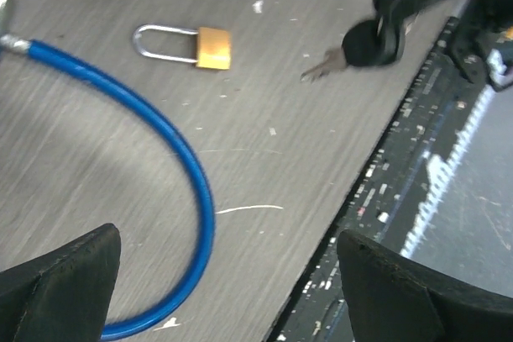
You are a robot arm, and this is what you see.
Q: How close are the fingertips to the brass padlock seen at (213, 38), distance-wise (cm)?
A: 18.9 cm
